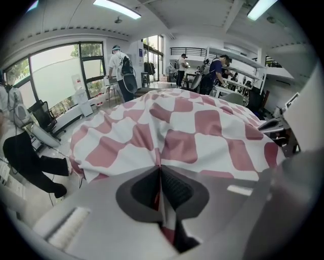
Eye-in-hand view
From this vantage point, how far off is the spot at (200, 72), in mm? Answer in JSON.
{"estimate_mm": 1395}

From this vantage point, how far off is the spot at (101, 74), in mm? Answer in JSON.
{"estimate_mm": 2251}

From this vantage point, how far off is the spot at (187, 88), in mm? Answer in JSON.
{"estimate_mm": 2327}

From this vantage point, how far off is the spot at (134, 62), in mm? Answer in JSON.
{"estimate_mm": 2948}

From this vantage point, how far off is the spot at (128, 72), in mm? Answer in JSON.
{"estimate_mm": 1422}

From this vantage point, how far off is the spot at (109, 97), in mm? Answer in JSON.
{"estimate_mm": 2162}

